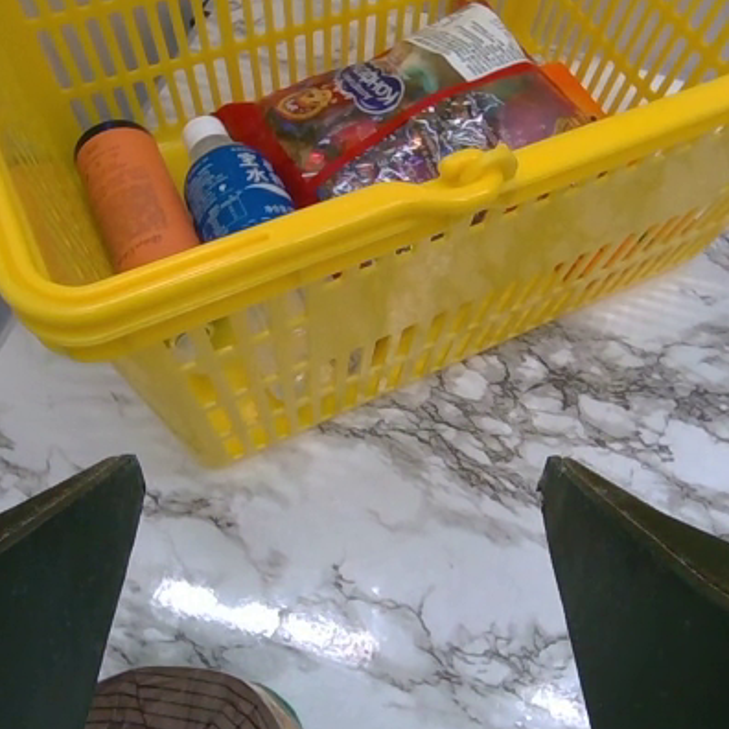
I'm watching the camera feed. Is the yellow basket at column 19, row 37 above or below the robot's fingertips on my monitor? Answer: The yellow basket at column 19, row 37 appears above the robot's fingertips in the picture.
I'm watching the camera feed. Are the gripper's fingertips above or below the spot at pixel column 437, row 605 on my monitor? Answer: In the picture, the gripper's fingertips are above the spot at pixel column 437, row 605.
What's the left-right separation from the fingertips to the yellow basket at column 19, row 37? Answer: Probably 7.6 in left.
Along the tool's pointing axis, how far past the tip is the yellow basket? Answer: 13.2 in or so.
